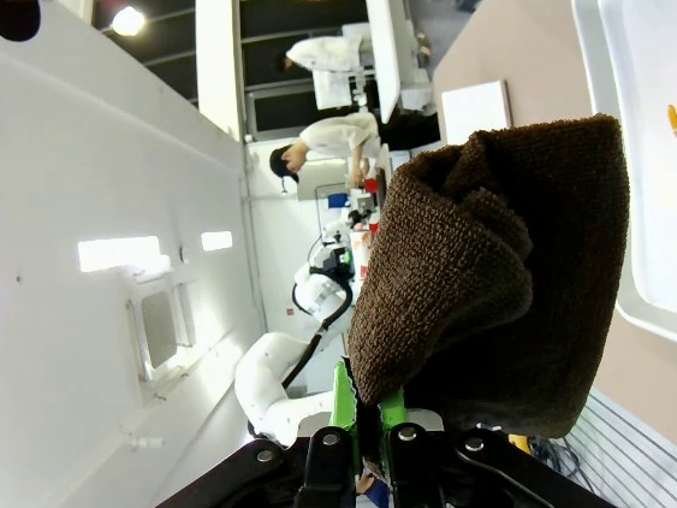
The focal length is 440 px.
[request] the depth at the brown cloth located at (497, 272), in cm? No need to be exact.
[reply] 11 centimeters
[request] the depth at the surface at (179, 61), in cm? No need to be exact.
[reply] 577 centimeters
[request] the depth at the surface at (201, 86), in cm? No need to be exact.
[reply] 594 centimeters
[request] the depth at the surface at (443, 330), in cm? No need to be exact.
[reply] 12 centimeters
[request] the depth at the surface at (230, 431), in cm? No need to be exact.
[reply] 409 centimeters
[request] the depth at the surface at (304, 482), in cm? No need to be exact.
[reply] 9 centimeters
